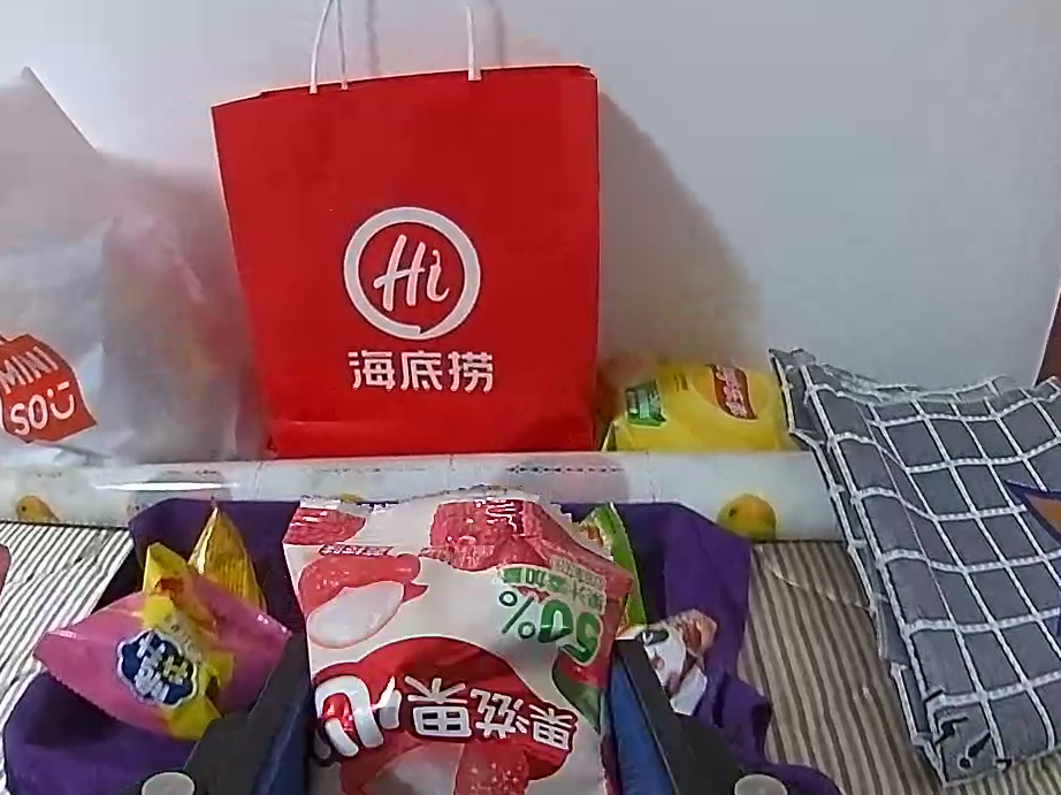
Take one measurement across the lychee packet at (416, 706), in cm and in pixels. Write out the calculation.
Real span ≈ 4.4 cm
Edges: (314, 708), (602, 704)
Span in pixels = √((602 − 314)² + (708 − 704)²) = 288 px
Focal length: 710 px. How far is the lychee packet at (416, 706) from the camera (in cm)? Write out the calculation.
Depth = focal length × real span ÷ span in pixels = 710 × 4.4 ÷ 288 = 10.8 cm
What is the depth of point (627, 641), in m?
0.12
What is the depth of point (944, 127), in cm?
40.1
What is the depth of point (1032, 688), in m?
0.27
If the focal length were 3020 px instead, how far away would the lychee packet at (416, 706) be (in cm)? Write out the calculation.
Depth = focal length × real span ÷ span in pixels = 3020 × 4.4 ÷ 288 = 46.1 cm
